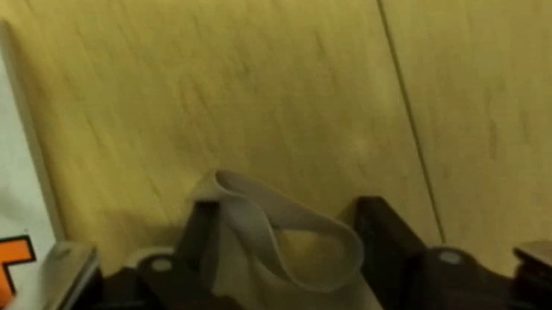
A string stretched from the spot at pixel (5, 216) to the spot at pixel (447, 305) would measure 11.1 centimeters.
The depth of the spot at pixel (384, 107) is 15.9 centimeters.
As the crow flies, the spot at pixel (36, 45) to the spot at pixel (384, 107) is 9.5 centimeters.
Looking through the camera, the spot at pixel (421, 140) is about 16.6 centimeters away.
